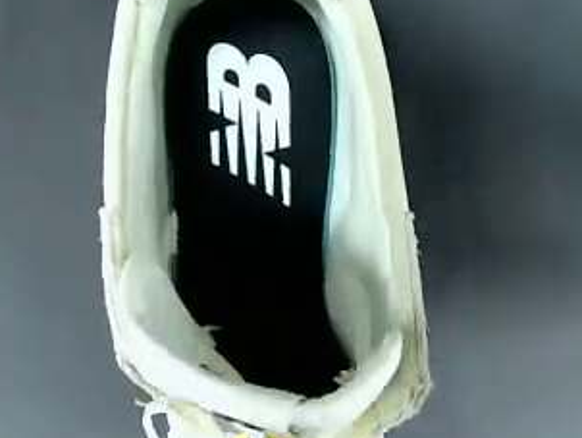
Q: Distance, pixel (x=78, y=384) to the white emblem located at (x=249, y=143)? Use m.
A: approximately 0.180 m
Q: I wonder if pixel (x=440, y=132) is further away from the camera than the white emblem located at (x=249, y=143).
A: yep
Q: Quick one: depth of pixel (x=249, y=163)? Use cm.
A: approximately 14.4 cm
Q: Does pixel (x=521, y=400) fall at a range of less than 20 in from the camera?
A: yep
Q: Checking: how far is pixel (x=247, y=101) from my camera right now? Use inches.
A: approximately 5.4 in
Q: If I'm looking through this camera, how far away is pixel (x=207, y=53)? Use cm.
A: approximately 13.4 cm
